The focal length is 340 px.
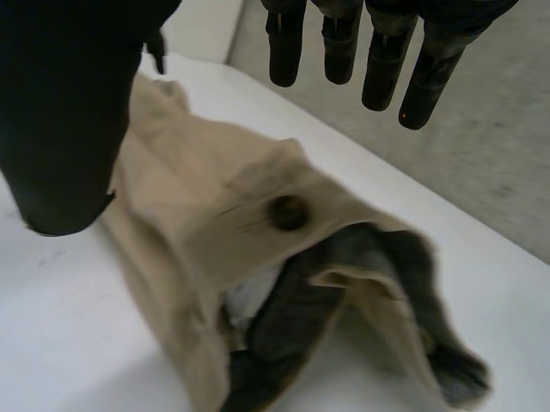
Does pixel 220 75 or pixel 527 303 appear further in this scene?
pixel 220 75

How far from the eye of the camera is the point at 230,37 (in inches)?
37.38

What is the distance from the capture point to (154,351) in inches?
8.41

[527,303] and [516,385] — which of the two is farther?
[527,303]

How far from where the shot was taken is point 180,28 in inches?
32.25

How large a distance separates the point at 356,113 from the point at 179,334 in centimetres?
68.3

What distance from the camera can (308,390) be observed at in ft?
0.744

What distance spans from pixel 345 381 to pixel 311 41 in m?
0.779

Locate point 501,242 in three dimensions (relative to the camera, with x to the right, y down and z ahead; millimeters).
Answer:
(413, 71, 605)

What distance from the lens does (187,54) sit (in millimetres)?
874

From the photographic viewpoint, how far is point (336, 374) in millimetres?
244

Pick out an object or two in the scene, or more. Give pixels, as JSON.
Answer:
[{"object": "button", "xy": [289, 213]}]

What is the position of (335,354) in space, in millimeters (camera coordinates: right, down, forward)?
(49, 116, 259)

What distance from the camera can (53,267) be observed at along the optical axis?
23.8 cm

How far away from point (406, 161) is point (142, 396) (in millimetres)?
681

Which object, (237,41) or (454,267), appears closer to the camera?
(454,267)

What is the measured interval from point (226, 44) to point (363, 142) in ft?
1.601

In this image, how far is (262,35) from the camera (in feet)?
2.981
